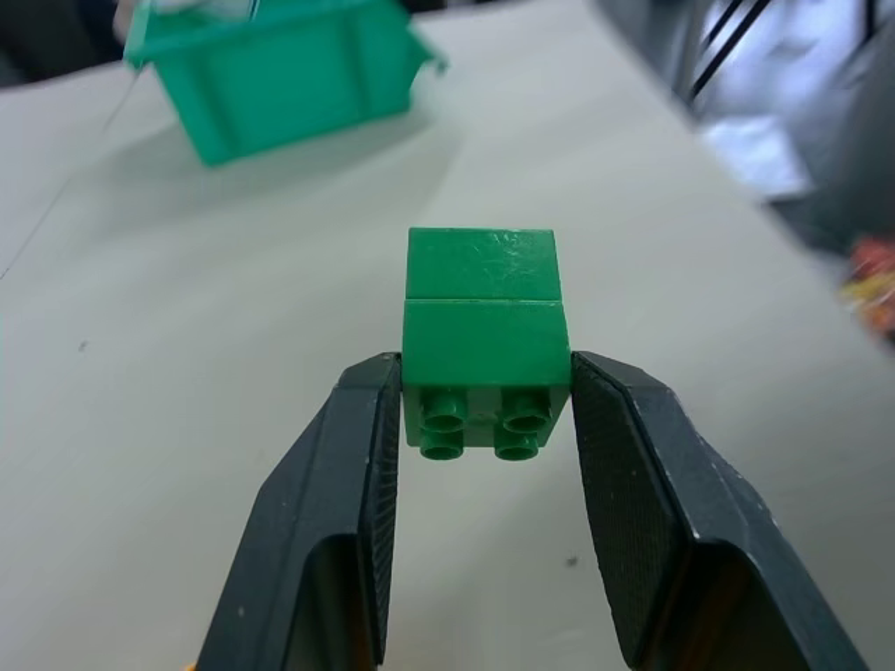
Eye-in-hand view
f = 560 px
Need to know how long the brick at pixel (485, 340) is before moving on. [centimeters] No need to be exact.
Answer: Roughly 4 cm.
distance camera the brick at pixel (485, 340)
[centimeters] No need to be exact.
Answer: Roughly 10 cm.
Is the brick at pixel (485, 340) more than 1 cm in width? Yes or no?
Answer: Yes.
